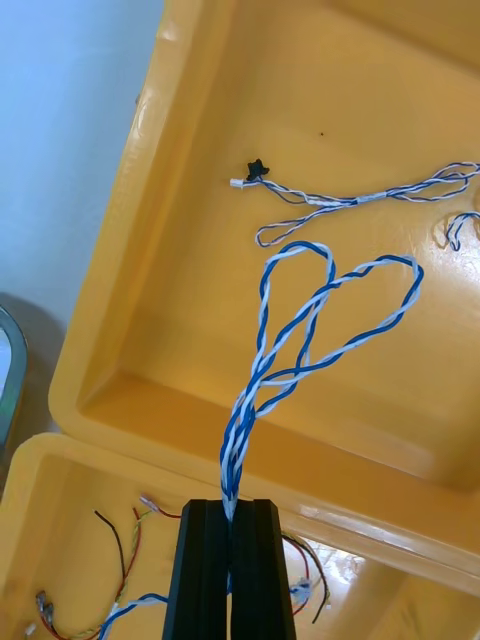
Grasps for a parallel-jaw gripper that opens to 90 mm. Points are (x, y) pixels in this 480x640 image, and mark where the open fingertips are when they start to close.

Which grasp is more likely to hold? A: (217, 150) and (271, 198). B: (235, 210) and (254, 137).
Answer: B

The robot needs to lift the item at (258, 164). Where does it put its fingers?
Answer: [[248, 143], [251, 207]]

